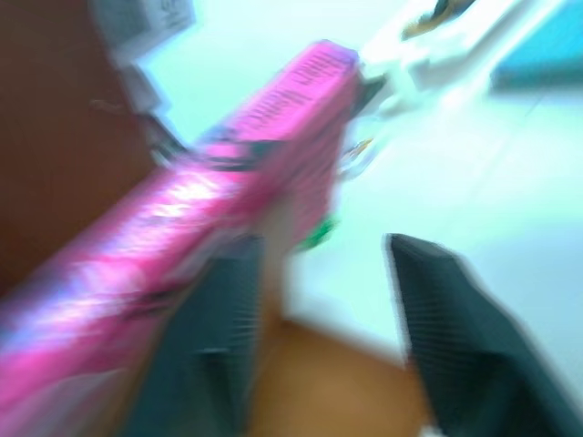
Need depth of the spot at (401, 76) from the camera. A rough figure will do. Say it as you would aloud.
Answer: sixty centimetres
From where this photo was taken, how far away is the spot at (119, 109)? A rough figure will do. Say it as you would aloud.
Answer: twenty-four centimetres
The spot at (448, 299) and the spot at (422, 105): which is further from the camera?
Answer: the spot at (422, 105)
How far is the spot at (530, 350) from me, looking through this camera? A rough figure will do. Say it as you would aloud.
Answer: six centimetres
What distance separates the spot at (407, 55) from the camera? A rough figure will do. Say it as you would aloud.
Answer: fifty-seven centimetres
